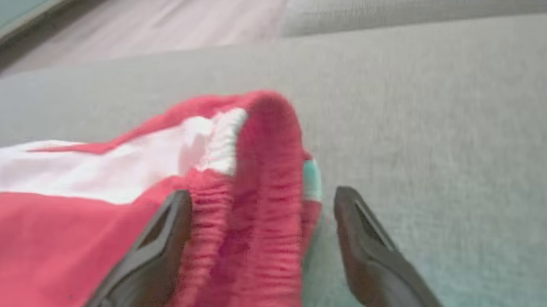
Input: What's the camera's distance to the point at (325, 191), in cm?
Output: 15.8 cm
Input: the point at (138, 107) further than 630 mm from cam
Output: no
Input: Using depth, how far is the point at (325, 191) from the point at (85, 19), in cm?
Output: 244.3 cm
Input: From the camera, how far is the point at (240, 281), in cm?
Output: 10.6 cm
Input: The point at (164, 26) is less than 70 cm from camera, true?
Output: no
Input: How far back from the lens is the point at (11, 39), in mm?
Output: 2082 mm
